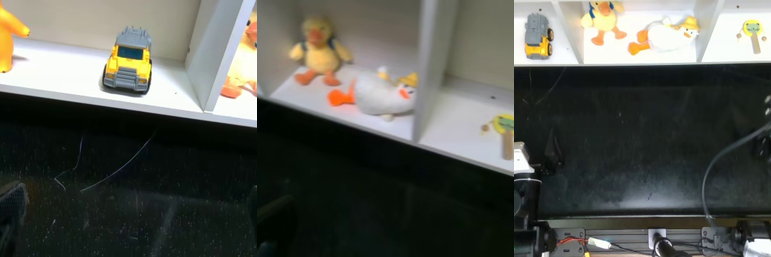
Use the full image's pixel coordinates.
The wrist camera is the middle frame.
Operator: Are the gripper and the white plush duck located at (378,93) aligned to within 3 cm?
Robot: no
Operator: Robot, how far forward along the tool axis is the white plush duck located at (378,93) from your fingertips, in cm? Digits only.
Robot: 30.3
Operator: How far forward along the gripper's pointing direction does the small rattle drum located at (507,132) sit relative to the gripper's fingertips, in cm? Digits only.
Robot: 30.3
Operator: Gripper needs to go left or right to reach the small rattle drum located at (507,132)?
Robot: right
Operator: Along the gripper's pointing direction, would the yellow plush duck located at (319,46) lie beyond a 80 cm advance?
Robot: no
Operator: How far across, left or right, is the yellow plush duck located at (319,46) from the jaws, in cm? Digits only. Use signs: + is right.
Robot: -18.4
